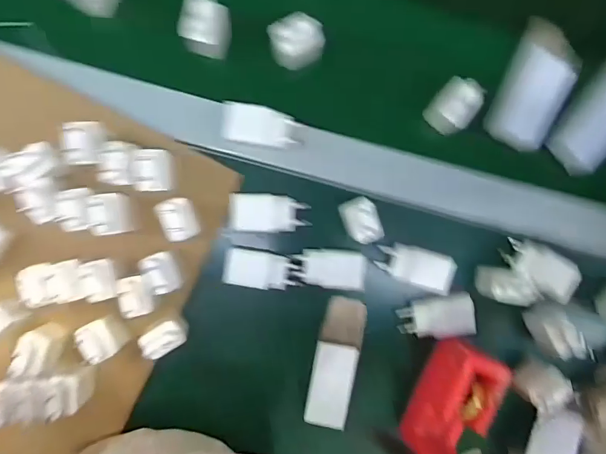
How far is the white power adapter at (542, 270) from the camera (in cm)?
49.7
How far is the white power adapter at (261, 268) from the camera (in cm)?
48.6
